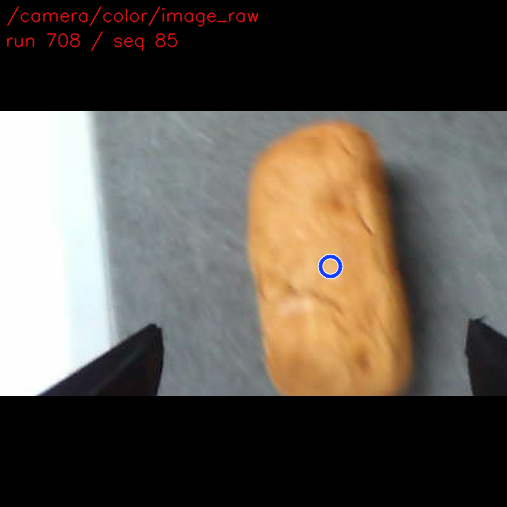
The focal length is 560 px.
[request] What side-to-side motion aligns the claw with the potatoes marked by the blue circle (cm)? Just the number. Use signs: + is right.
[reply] 0.4
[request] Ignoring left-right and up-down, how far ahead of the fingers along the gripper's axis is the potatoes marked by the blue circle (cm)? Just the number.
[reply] 4.6
